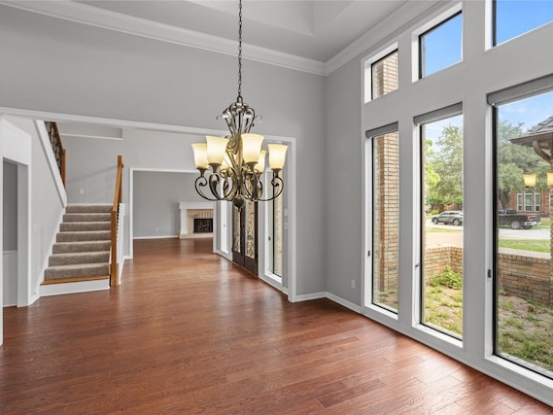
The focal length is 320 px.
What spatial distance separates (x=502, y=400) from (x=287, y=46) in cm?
428

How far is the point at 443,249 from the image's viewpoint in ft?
10.4

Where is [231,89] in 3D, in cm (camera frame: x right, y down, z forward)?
(-58, -152, 410)

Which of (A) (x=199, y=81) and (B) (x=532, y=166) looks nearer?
(B) (x=532, y=166)

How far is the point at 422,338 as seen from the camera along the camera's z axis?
10.5 feet

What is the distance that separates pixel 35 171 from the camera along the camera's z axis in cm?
501

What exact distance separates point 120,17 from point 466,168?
3878 millimetres

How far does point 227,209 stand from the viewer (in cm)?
847

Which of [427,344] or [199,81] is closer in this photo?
[427,344]

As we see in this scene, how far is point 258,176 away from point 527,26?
2379mm

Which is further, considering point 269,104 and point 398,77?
point 269,104

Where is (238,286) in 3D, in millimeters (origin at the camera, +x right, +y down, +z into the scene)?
(-666, 1392, 5589)

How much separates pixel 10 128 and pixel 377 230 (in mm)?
4727

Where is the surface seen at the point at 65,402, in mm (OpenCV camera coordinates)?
(-1526, 1416, 2317)

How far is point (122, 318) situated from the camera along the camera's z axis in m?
4.05

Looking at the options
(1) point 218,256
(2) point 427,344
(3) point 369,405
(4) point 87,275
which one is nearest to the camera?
(3) point 369,405

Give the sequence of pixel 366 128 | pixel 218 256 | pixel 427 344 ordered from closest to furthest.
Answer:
pixel 427 344, pixel 366 128, pixel 218 256

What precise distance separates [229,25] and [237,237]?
16.1 feet

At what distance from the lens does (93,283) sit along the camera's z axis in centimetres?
538

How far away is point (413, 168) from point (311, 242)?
193 centimetres

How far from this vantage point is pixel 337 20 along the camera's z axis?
3.58 m

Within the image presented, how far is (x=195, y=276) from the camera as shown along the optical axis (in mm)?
6308

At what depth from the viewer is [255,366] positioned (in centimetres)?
279
